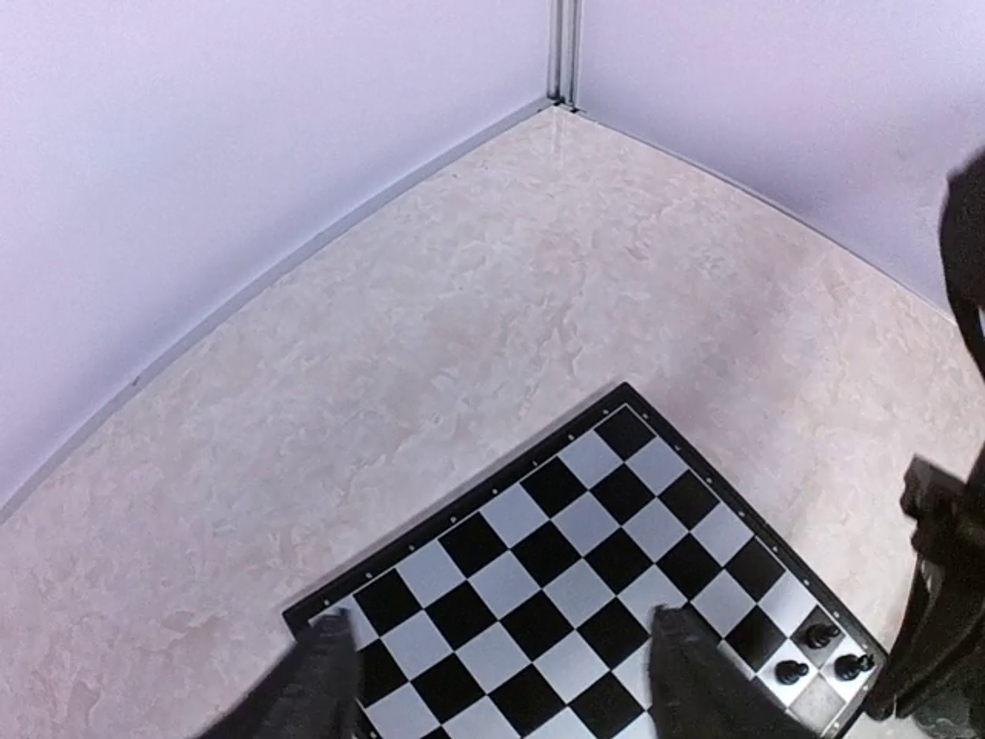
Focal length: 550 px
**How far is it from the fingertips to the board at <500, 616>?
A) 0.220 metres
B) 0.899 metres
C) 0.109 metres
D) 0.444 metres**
A

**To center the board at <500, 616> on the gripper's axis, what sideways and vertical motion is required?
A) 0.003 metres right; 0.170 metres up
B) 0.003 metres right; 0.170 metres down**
B

